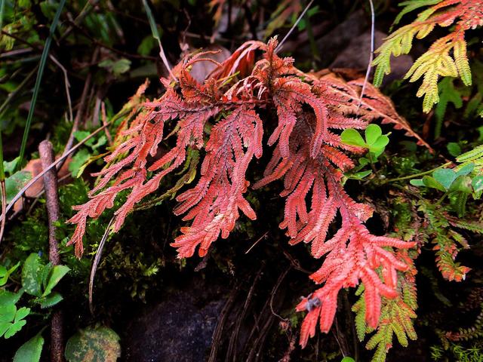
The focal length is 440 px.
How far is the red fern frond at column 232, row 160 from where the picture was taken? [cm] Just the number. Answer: 17.0
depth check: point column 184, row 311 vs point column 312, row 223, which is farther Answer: point column 184, row 311
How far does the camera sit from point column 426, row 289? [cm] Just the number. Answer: 17.9
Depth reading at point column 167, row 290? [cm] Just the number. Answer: 19.4
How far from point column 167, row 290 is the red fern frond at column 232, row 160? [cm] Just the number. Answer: 6.7
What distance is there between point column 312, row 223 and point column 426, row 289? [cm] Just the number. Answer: 6.2
